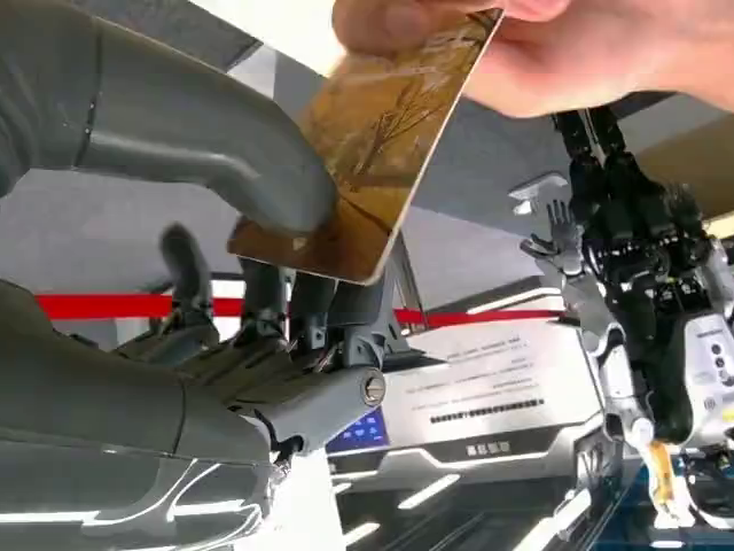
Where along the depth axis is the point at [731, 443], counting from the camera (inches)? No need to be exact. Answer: About 64 in from the camera.
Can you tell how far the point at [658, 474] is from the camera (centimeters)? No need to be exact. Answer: Roughly 167 cm from the viewpoint.
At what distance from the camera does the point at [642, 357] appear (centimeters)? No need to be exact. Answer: It's about 163 cm away.
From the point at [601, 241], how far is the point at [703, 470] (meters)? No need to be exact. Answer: I'd say 0.81 m.
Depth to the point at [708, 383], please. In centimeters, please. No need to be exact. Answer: 157 cm.
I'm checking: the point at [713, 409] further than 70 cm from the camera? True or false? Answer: True.
